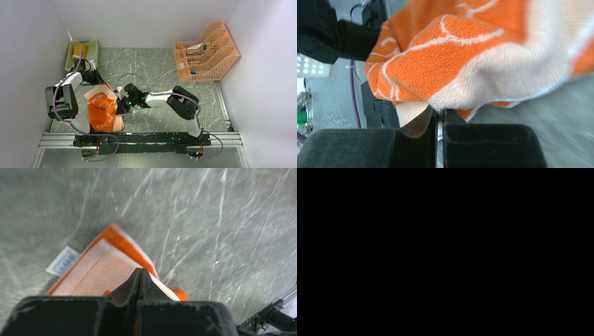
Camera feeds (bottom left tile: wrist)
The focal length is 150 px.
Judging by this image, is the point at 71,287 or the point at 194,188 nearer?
the point at 71,287

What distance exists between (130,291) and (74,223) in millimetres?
117

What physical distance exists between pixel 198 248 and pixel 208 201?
3.26 inches

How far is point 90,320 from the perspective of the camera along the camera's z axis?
0.031 m

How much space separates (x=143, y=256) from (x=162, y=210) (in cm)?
7.2

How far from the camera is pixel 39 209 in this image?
14.4 cm

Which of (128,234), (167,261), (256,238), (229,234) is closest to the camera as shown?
(128,234)

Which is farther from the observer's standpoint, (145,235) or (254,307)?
(254,307)

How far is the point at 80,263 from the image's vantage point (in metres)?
0.177

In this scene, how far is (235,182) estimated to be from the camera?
0.276 m

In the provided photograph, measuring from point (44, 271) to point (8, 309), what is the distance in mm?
51

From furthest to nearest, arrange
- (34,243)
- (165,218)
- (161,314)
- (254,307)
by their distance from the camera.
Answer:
(254,307) > (165,218) > (34,243) > (161,314)

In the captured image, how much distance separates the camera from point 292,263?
567 millimetres

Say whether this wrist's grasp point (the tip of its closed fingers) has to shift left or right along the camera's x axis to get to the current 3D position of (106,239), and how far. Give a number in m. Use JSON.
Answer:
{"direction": "left", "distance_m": 0.045}

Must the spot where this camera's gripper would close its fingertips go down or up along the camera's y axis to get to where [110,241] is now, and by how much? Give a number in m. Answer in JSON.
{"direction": "up", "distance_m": 0.032}

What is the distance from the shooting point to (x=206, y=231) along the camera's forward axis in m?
0.273

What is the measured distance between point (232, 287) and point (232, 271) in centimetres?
5.2

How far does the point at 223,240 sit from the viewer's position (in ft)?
1.003

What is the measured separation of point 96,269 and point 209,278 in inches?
9.44

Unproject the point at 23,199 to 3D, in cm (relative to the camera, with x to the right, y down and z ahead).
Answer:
(-11.4, -4.8, 13.7)

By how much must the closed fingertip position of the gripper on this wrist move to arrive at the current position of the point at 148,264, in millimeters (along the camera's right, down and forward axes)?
(6, -1, 69)

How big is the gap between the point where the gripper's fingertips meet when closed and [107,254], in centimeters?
6.4

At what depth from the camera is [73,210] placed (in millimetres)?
159

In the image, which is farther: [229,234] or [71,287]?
[229,234]

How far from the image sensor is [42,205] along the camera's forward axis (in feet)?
0.475

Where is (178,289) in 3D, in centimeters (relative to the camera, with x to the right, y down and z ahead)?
(5.6, 6.7, 27.4)

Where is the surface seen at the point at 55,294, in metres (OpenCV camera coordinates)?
(-0.105, 0.047, 0.169)
